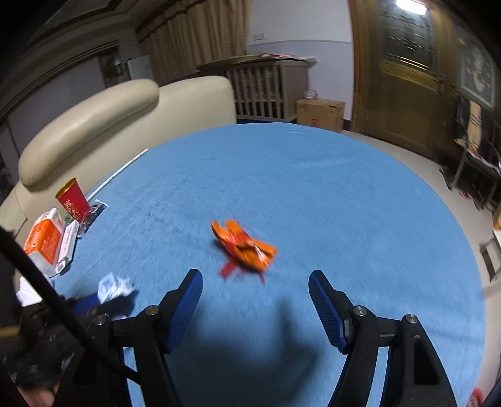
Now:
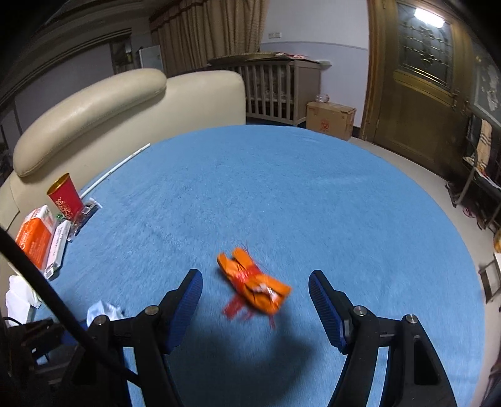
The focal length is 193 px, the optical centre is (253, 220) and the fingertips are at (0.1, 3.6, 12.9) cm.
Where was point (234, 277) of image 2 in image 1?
[226, 241]
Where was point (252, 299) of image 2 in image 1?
[242, 256]
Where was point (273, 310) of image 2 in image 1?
[262, 267]
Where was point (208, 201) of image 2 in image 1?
[204, 189]
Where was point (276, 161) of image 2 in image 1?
[264, 152]
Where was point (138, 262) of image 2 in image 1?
[145, 244]
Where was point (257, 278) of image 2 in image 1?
[246, 240]
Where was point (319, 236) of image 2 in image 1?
[302, 208]
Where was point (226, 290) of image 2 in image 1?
[222, 257]
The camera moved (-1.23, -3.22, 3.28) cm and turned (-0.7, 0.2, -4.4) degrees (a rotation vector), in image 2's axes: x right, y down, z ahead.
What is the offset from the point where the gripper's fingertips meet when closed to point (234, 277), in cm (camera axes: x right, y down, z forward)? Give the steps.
Match in image 1: (226, 241)
Lens distortion: small
With the camera's turn undone = (226, 241) rotated by (0.7, -0.2, 4.4) degrees = (224, 236)
Parallax in y = 236 - 277 = -41 px
Pixels from centre = 236 - 220 = 16 px
Depth = (focal length * move down - pixels from centre * move ahead) / parallax = (193 * (-3.22) - 16 * 3.28) / (-41) = (-621.46 - 52.48) / (-41) = -673.94 / (-41) = 16.4 cm
Right of the camera ≈ -1.7 cm
Down from the camera ≈ 5.1 cm
From the fingertips = (right, down, depth) - fingertips = (-1.7, 5.1, 16.4) - (0.1, 3.6, 12.9) = (-1.8, 1.5, 3.5) cm
Between the fingers? no
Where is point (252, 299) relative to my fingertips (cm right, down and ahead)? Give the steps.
Match in image 1: (242, 256)
Lens distortion: too large to triangulate
Estimated depth ≈ 14.5 cm
Right of the camera ≈ -0.1 cm
Down from the camera ≈ 6.3 cm
From the fingertips = (right, down, depth) - fingertips = (-0.1, 6.3, 14.5) - (0.1, 3.6, 12.9) = (-0.2, 2.7, 1.6) cm
Between the fingers? no
